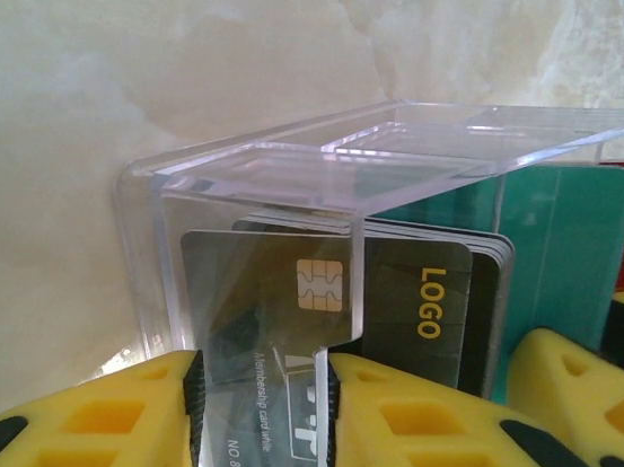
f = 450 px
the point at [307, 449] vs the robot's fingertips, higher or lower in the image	Lower
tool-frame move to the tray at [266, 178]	Right by 1 millimeter / up by 35 millimeters / forward by 23 millimeters
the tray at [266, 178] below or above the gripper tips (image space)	Above
